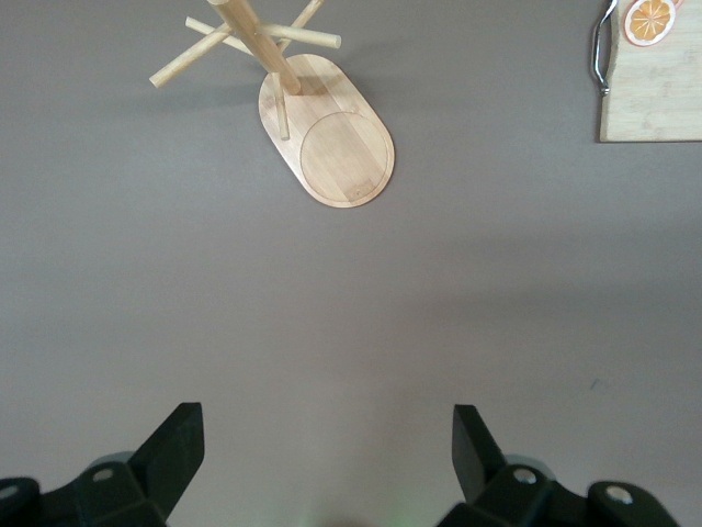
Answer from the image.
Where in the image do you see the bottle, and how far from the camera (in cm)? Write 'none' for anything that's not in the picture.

none

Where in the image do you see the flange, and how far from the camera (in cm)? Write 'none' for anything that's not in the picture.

none

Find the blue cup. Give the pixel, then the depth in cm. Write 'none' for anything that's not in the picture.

none

